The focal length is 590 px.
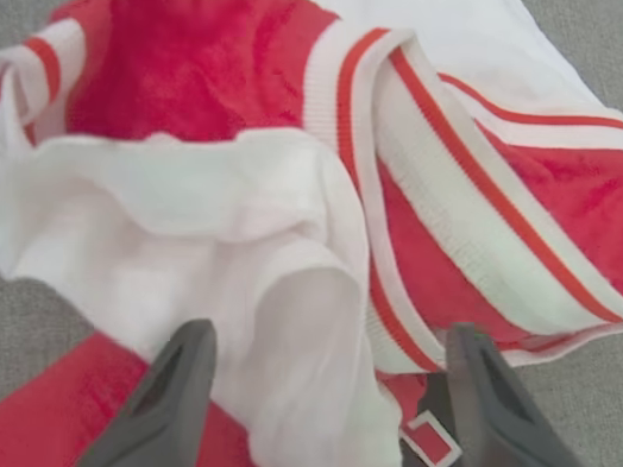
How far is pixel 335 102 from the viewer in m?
0.120

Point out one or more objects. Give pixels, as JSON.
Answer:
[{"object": "garment", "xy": [203, 60]}]

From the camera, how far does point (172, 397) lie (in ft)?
0.277

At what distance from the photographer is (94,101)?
4.79 inches

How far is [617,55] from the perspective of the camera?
0.905 feet

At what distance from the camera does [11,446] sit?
6.23 inches

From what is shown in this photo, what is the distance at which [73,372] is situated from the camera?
0.546ft

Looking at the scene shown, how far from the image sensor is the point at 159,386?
8.7cm
